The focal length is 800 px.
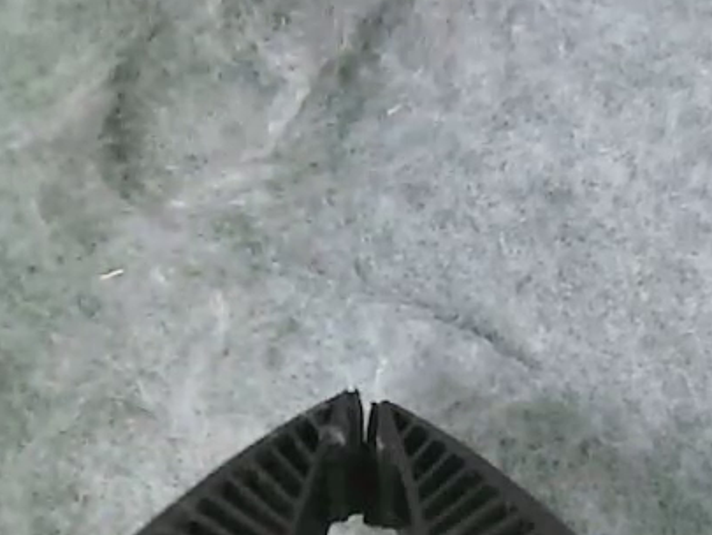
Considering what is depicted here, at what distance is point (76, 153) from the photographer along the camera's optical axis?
16.6cm

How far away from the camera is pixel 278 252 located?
0.15 meters

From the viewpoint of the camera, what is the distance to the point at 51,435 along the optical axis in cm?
15.2

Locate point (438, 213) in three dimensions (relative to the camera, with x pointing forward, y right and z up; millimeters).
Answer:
(149, 16, 10)

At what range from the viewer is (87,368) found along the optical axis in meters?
0.15

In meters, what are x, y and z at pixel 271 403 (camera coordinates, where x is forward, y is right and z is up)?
(0.146, -0.015, -0.025)

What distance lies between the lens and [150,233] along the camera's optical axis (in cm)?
15.8

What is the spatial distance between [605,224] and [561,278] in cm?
1.3

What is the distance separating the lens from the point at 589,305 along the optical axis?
140mm

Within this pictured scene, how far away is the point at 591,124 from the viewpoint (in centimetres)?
14.8

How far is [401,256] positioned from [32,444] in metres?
0.08

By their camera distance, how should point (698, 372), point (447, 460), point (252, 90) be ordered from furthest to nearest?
1. point (252, 90)
2. point (698, 372)
3. point (447, 460)

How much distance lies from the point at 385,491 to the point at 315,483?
0.42 inches

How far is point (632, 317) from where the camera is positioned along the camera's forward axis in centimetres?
13.8

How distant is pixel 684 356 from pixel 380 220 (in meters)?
0.06

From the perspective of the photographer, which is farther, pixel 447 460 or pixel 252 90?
pixel 252 90

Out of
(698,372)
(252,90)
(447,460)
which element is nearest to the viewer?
(447,460)

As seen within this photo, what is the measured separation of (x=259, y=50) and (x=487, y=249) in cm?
6.2

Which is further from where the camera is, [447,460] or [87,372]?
[87,372]

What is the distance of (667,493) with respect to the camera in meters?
0.13

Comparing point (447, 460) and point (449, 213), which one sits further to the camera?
point (449, 213)

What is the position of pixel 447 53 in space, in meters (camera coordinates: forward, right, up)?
(0.157, 0.018, 0.042)
